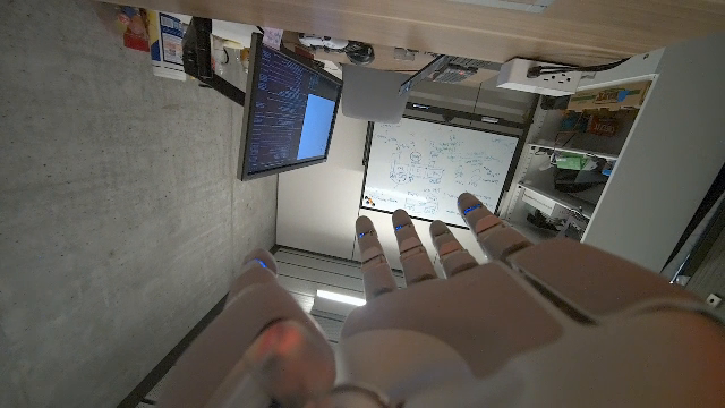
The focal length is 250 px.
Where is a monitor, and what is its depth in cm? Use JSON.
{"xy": [283, 108], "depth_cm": 84.5}
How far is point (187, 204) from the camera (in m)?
1.461
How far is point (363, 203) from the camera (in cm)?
231.6
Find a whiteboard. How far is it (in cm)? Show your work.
Position in the image: (441, 171)
Opposite edges: (368, 159), (502, 185)
Size in pixels = √((502 - 368)² + (185 - 159)²) = 136 px
Physical size ≈ 113.7 cm
Depth = focal length · physical size / size in pixels = 250 · 113.7 / 136 = 209.0 cm
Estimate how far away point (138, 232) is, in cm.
118.9
